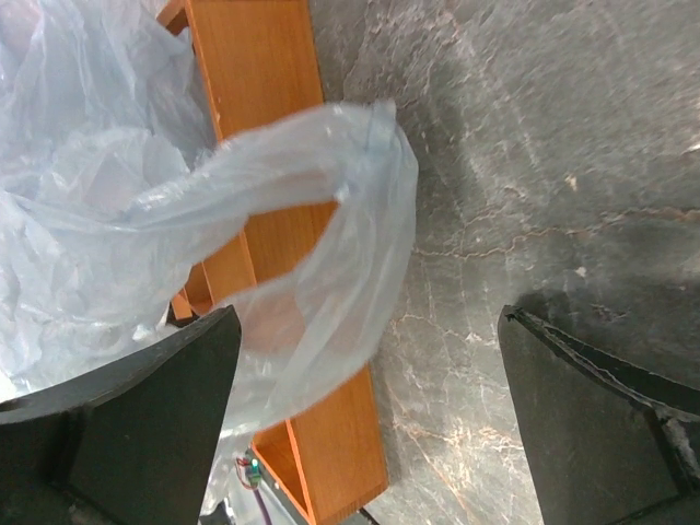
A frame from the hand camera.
[INFO] camera range to the bag at <348, 197>: 6.2 in.
